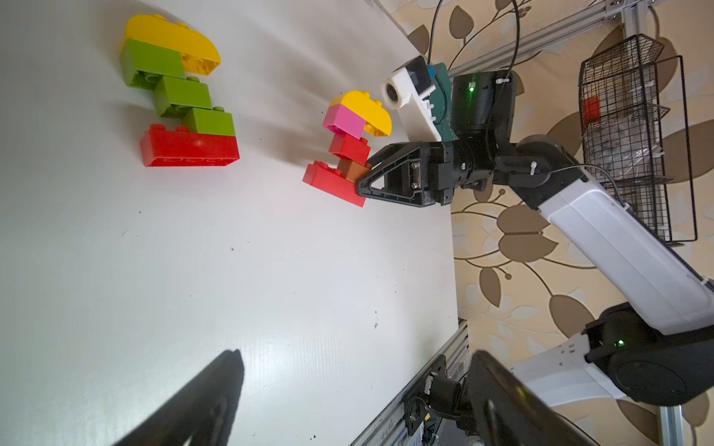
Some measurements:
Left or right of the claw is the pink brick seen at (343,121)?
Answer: left
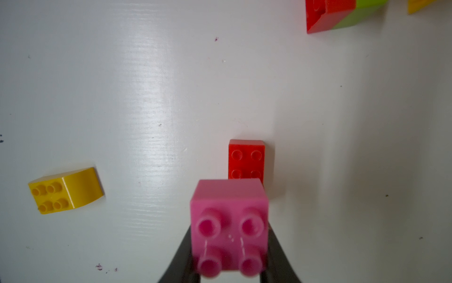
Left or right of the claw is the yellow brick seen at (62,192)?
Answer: left
